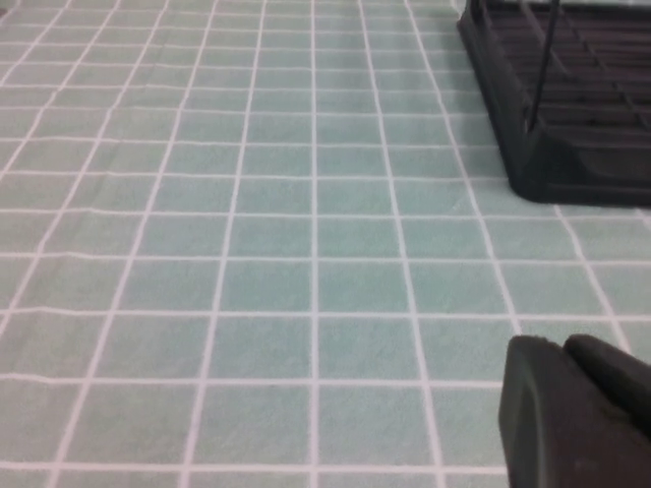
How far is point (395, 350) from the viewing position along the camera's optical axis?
0.982 ft

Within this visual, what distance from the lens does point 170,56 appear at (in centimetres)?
58.6

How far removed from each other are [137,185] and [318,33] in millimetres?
299

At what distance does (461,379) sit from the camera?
285 mm

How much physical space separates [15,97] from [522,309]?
1.461ft

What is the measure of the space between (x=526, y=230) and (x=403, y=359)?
0.423ft

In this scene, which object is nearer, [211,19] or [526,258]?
[526,258]

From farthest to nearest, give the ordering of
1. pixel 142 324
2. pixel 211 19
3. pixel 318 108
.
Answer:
1. pixel 211 19
2. pixel 318 108
3. pixel 142 324

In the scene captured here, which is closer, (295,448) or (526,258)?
(295,448)

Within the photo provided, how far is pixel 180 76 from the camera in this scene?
551 millimetres

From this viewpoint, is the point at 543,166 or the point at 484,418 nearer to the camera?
the point at 484,418

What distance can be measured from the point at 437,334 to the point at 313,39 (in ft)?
1.318

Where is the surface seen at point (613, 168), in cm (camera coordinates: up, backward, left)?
(5.1, -37.6, -17.8)

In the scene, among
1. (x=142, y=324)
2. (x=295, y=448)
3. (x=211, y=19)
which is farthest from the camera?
(x=211, y=19)

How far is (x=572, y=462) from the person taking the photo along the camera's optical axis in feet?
0.241

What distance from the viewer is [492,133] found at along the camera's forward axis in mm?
457

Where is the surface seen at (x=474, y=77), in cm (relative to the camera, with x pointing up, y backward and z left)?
(15.0, -53.3, -13.4)

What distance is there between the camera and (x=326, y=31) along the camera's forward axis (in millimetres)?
626

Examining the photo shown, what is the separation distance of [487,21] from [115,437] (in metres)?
0.450

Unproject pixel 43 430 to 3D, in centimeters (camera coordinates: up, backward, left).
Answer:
(-7.7, -26.8, 11.9)

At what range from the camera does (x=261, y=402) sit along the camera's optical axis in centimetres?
27.7

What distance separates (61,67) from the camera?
570mm

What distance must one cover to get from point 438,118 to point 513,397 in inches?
15.50
